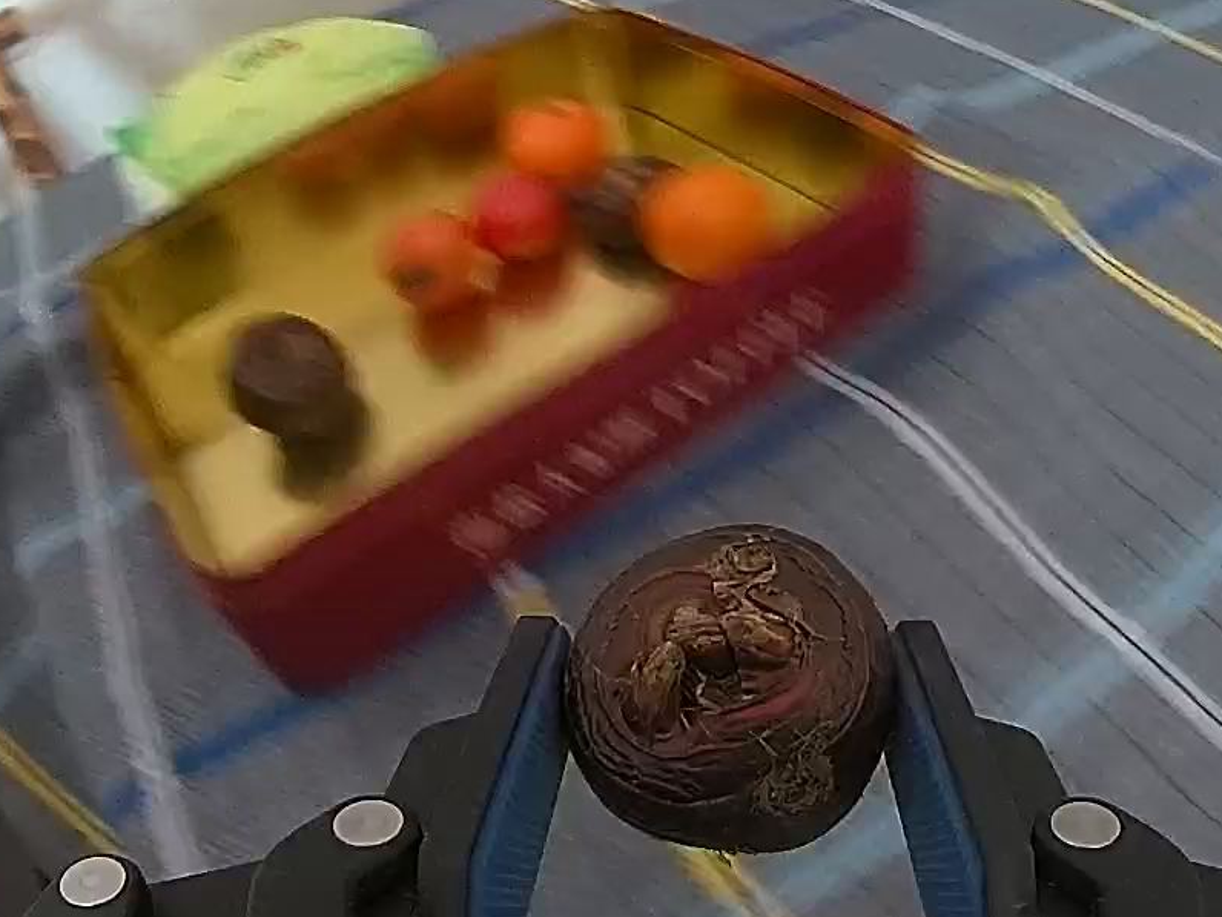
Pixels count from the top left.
Input: Hey, quick question: would the dark brown fruit located at (729,682) be narrow enough for the gripper if the fingers open to 60 mm? Format: JSON
Output: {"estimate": true}
Input: Okay, so there's the small orange located at (703,217). Is the dark brown fruit located at (729,682) closer to the camera than that, or farther? Format: JSON
Output: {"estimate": "closer"}
Input: Should the cloth located at (1044,467) be slid right or left to be centred horizontally, assuming the camera doesn't move? Format: JSON
Output: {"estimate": "left"}
Input: Taking the dark brown fruit located at (729,682) as the reference point, is the cloth located at (1044,467) to the right or to the left in the picture? Format: JSON
Output: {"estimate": "right"}
